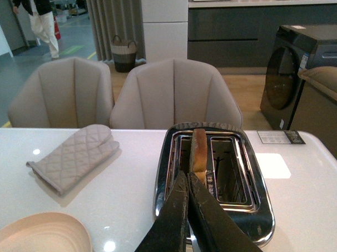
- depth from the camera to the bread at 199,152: 316 mm.
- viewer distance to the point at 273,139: 715 mm.
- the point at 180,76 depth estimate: 896 mm.
